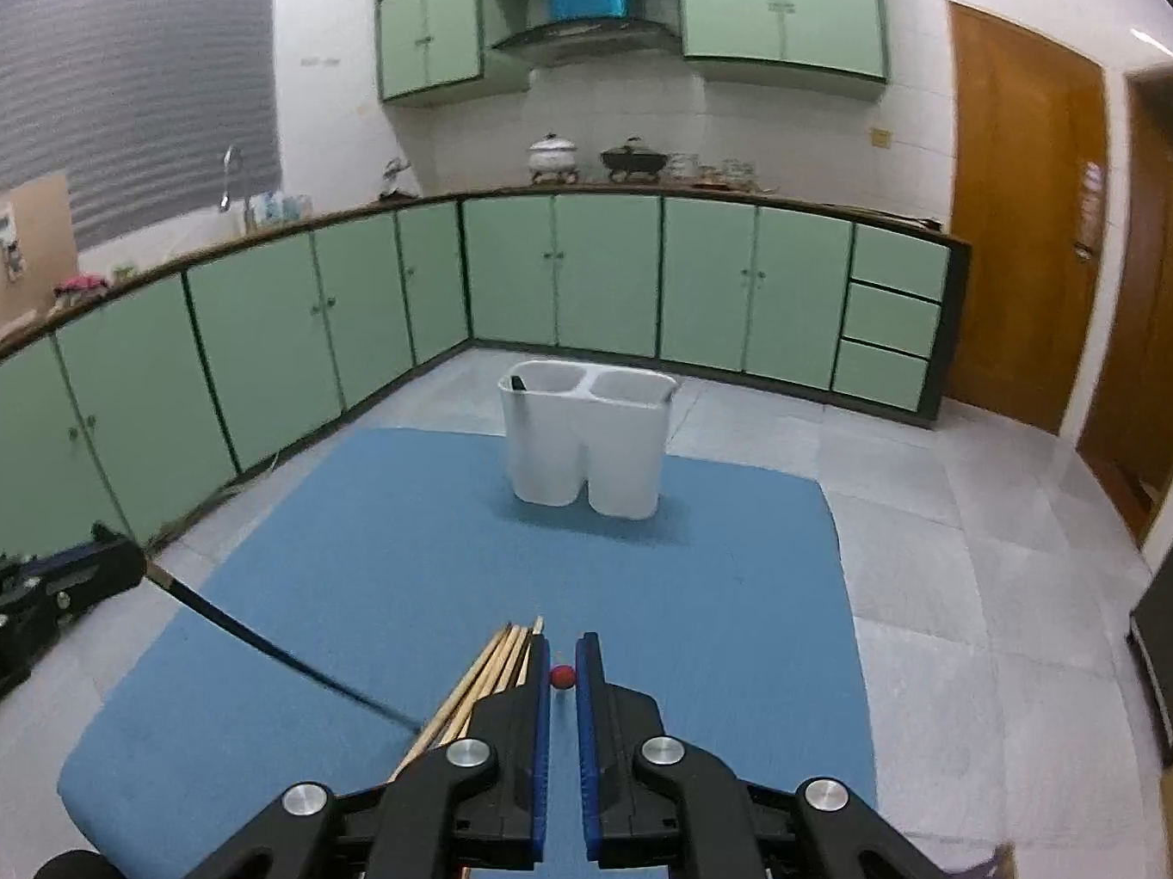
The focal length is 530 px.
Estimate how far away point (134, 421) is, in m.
1.093
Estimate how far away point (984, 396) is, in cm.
196.7
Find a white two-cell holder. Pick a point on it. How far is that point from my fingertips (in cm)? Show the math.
Where the fingertips would meet: at (565, 659), depth ≈ 12.9 cm
White two-cell holder: at (577, 422), depth ≈ 45.5 cm
Forward = object depth - fingertip depth = 45.5 - 12.9 = 32.6 cm
Right of the fingertips ≈ 1.3 cm
Down from the fingertips ≈ -11.5 cm
Straight-line distance = √(forward² + right² + down²) = √(32.6² + 1.3² + (-11.5)²) = 34.6 cm
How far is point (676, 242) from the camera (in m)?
1.831
